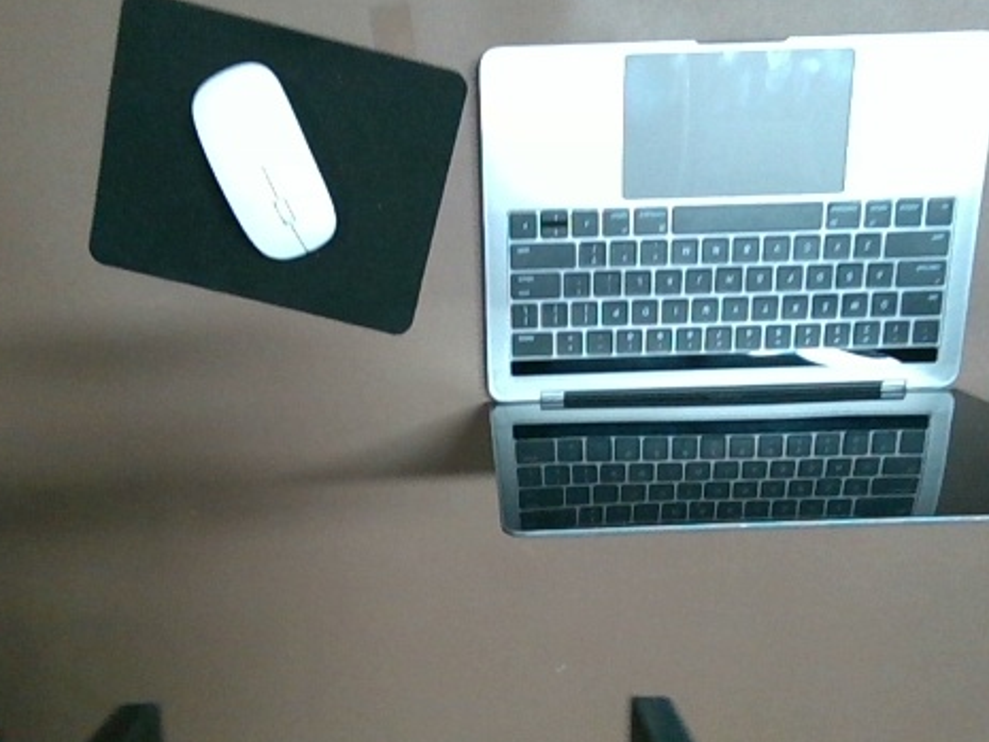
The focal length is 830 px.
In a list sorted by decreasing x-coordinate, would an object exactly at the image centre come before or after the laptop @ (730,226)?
after
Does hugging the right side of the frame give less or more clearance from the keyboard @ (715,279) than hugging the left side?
less
